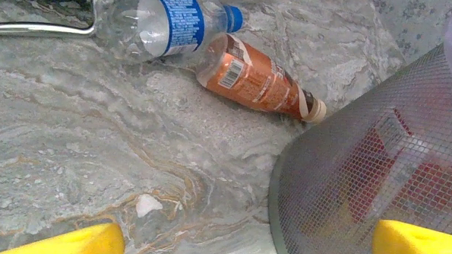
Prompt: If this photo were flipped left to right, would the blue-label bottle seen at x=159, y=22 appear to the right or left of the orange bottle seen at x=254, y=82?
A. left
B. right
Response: B

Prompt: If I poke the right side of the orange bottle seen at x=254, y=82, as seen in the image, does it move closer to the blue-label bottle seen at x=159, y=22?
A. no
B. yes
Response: B

